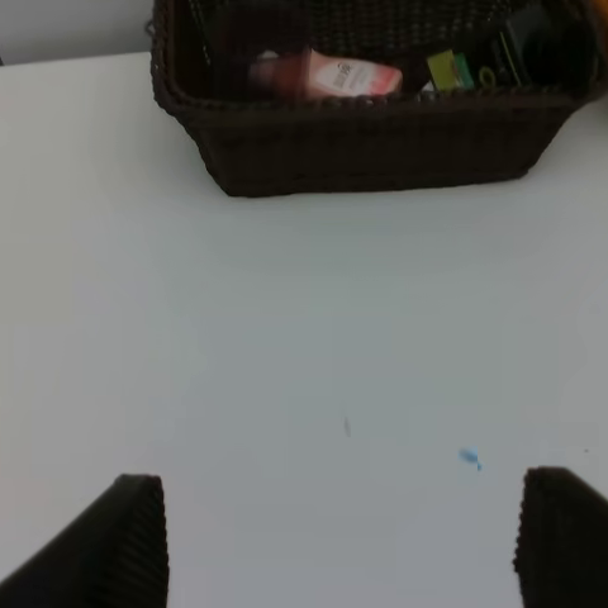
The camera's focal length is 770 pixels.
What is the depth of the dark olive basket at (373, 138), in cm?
47.9
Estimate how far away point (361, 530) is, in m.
0.423
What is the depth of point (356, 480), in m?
0.439
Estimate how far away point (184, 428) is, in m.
0.456
